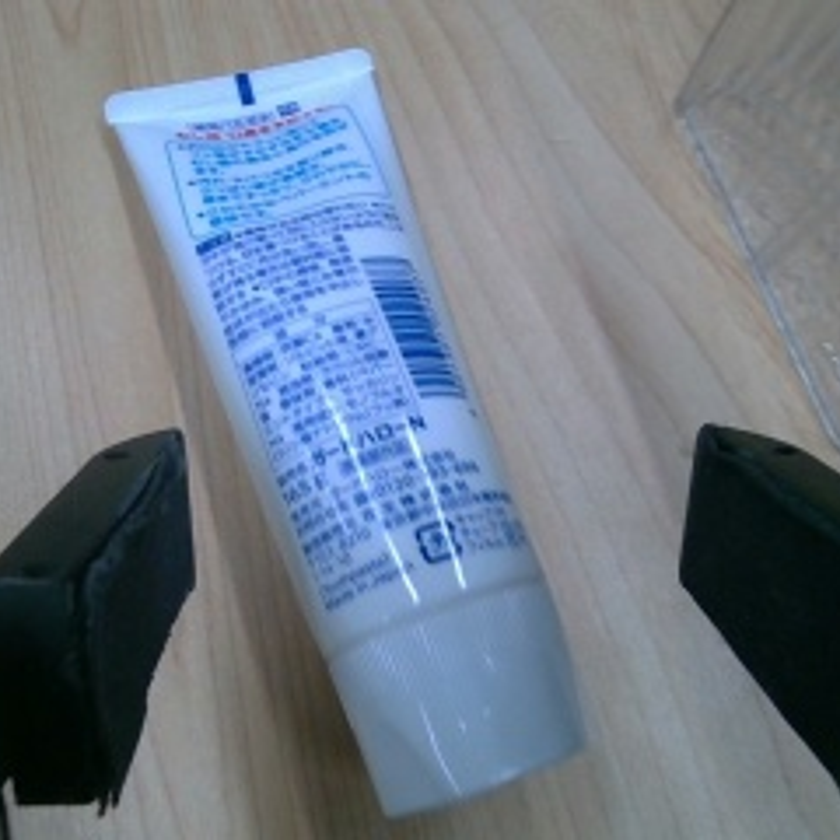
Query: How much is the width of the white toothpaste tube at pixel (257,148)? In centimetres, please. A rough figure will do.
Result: Something like 4 centimetres.
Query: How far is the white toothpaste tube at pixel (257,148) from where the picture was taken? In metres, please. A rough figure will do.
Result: 0.16 metres.
